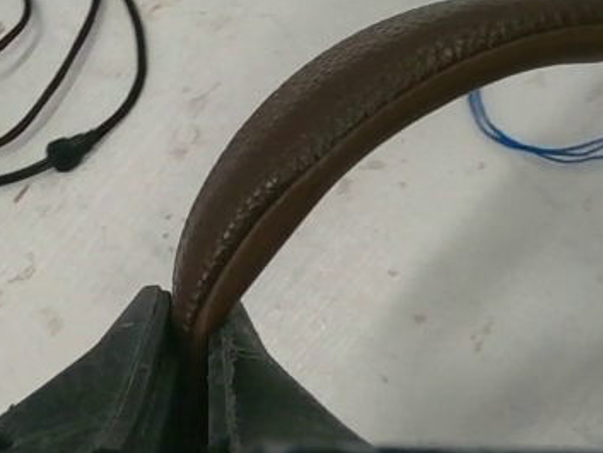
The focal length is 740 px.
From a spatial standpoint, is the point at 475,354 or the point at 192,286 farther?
the point at 475,354

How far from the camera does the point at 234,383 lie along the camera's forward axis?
0.094 meters

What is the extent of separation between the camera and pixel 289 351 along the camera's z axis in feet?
1.117

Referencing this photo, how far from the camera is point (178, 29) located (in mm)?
368

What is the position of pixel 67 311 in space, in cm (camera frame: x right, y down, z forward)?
(-11.8, 4.3, 36.2)

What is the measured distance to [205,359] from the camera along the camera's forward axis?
113mm

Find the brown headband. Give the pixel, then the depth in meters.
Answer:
[356,84], 0.115 meters

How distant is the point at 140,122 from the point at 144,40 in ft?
0.140

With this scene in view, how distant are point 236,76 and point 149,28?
5.5 cm

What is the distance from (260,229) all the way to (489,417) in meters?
0.239

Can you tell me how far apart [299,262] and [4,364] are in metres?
0.162

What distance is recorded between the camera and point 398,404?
1.081ft

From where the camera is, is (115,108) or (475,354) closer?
(475,354)

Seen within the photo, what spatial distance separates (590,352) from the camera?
31.8cm

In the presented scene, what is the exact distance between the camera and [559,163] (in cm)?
32.8

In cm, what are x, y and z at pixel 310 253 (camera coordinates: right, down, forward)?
(0.3, 1.3, 34.3)

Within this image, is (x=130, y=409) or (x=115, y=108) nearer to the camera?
(x=130, y=409)

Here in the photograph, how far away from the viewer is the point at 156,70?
0.368 meters
